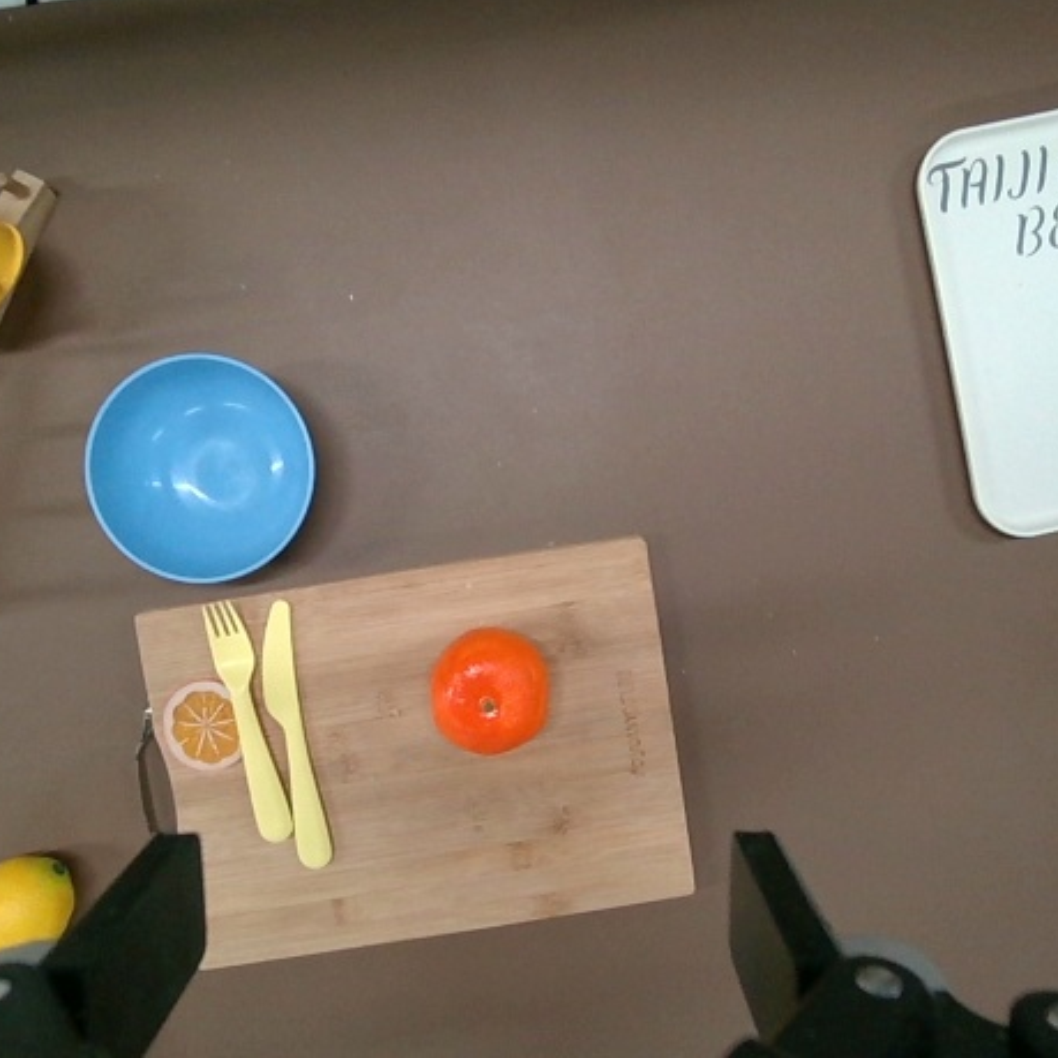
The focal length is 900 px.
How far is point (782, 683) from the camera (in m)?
0.588
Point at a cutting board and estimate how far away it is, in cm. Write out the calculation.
Pixel: (455, 840)
Endpoints: (170, 790), (669, 715)
Apparent size = √((669 − 170)² + (790 − 715)²) = 505 px
Real size ≈ 32.5 cm
Depth = focal length × real size / apparent size = 900 × 32.5 / 505 = 57.9 cm
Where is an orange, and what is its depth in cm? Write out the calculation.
Pixel: (489, 678)
Endpoints: (489, 628), (489, 754)
Apparent size = 754 − 628 = 126 px
Real size ≈ 7.4 cm
Depth = focal length × real size / apparent size = 900 × 7.4 / 126 = 52.9 cm
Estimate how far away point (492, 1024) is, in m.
0.594
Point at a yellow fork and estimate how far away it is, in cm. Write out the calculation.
Pixel: (229, 637)
Endpoints: (220, 601), (279, 840)
Apparent size = √((279 − 220)² + (840 − 601)²) = 246 px
Real size ≈ 15.8 cm
Depth = focal length × real size / apparent size = 900 × 15.8 / 246 = 57.8 cm
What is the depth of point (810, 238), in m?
0.577
